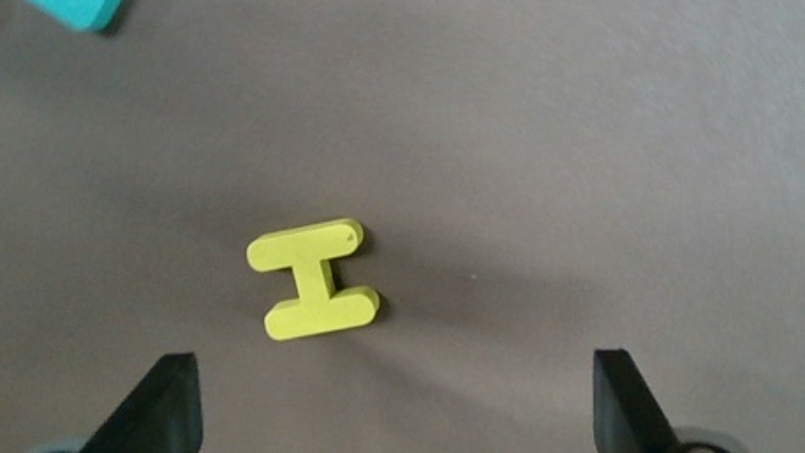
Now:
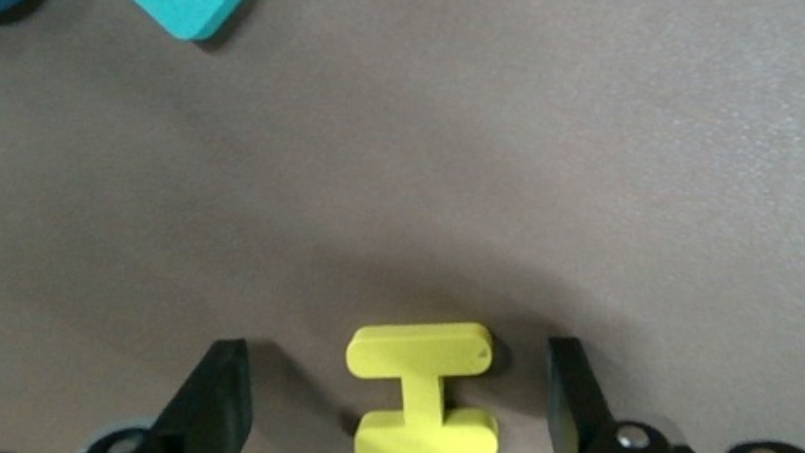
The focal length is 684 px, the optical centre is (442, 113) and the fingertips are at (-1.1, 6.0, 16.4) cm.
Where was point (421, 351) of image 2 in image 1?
[304, 243]
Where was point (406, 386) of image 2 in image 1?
[296, 273]
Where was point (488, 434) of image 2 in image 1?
[366, 301]
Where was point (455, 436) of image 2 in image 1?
[340, 306]
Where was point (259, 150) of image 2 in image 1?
[159, 110]
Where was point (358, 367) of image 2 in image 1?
[257, 264]
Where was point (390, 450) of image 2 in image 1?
[293, 325]
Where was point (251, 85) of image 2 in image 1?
[144, 60]
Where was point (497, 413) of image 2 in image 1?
[377, 287]
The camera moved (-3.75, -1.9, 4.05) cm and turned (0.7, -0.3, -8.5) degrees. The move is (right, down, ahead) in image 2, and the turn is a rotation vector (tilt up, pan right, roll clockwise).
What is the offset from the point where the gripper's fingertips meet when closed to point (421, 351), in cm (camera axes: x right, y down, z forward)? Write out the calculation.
Same point in image 1: (304, 243)
Lens distortion: small
With the camera's turn undone = (304, 243) rotated by (-0.7, 0.3, 8.5) degrees = (289, 230)
Parallax in x = 289 - 421 = -132 px
Pixels from centre = 289 - 442 = -153 px
Depth = (focal length × move right - pixels from centre × move ahead) / parallax = (684 × (-3.75) - (-153) × 4.05) / (-132) = (-2565 - (-619.65)) / (-132) = -1945.35 / (-132) = 14.7 cm
Right of the camera = (x - centre x) × depth / focal length = (421 - 442) × 14.7 / 684 = -0.5 cm
Down from the camera = (y - centre y) × depth / focal length = (351 - 113) × 14.7 / 684 = 5.1 cm
From the fingertips = (right, down, depth) - fingertips = (-0.5, 5.1, 14.7) - (-1.1, 6.0, 16.4) = (0.6, -0.9, -1.7) cm
Is that point where the fingertips would close? maybe
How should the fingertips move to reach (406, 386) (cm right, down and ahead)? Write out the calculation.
Same point in image 1: (296, 273)
Lens distortion: small
With the camera's turn undone = (296, 273) rotated by (-0.7, 0.3, 8.5) degrees = (277, 258)
Parallax in x = 277 - 406 = -129 px
Pixels from centre = 277 - 442 = -165 px
Depth = (focal length × move right - pixels from centre × move ahead) / parallax = (684 × (-3.75) - (-165) × 4.05) / (-129) = (-2565 - (-668.25)) / (-129) = -1896.75 / (-129) = 14.7 cm
Right of the camera = (x - centre x) × depth / focal length = (406 - 442) × 14.7 / 684 = -0.8 cm
Down from the camera = (y - centre y) × depth / focal length = (386 - 113) × 14.7 / 684 = 5.9 cm
From the fingertips = (right, down, depth) - fingertips = (-0.8, 5.9, 14.7) - (-1.1, 6.0, 16.4) = (0.3, -0.1, -1.7) cm
Is that point where the fingertips would close? yes
